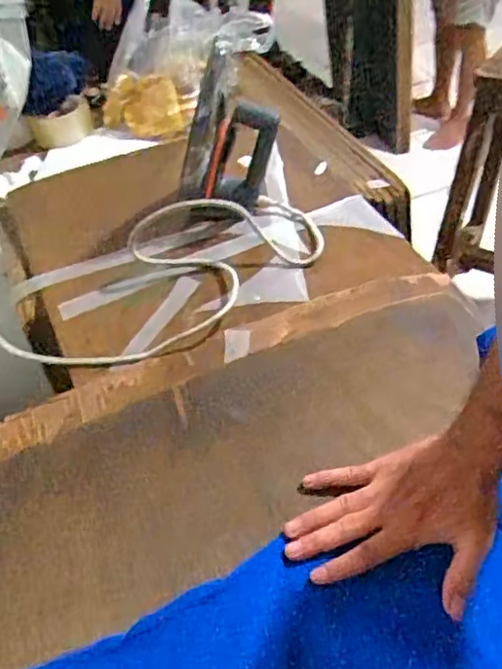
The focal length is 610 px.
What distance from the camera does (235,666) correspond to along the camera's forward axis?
47.6 cm

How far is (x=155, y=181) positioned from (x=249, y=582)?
0.718 metres

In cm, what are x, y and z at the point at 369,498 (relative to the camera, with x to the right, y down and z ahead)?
(10.3, 14.2, 52.9)

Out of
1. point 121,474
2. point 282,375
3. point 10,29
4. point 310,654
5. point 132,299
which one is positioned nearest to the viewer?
point 10,29

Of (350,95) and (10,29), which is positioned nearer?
(10,29)

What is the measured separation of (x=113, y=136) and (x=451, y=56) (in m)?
2.069

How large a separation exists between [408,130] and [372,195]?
1.954 meters

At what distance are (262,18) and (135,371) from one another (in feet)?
2.436

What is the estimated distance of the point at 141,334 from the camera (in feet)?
2.349

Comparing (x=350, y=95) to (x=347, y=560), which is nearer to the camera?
(x=347, y=560)

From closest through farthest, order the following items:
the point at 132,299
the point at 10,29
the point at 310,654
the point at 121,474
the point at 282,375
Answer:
the point at 10,29, the point at 310,654, the point at 121,474, the point at 282,375, the point at 132,299

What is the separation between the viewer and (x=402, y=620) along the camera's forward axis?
48.3 centimetres

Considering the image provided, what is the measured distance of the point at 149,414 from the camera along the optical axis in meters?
0.648

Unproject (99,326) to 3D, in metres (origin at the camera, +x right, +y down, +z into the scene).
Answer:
(-0.181, -0.009, 0.744)

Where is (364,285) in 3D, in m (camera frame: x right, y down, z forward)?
(0.137, -0.059, 0.741)

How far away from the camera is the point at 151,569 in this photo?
20.99 inches

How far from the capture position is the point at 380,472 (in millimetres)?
547

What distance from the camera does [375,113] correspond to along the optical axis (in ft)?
8.568

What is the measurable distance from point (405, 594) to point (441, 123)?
2.534 metres

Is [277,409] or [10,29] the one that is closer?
[10,29]

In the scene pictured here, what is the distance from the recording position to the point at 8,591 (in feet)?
1.761

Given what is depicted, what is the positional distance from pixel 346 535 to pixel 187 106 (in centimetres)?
79.2

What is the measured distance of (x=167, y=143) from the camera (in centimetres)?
103.0
